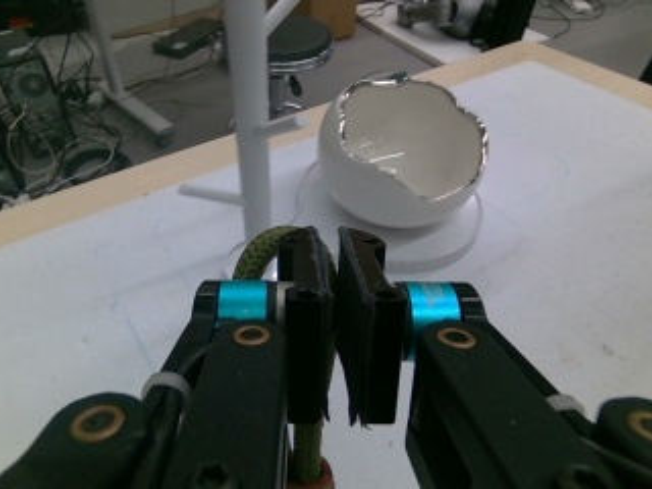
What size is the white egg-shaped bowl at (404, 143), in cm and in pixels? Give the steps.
Real size ≈ 12.3 cm
Edge pixels: (327, 116), (473, 189)
Size in pixels = √((473 − 327)² + (189 − 116)²) = 163 px
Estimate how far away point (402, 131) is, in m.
0.396
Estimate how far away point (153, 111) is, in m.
1.782
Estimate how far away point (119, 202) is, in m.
0.440
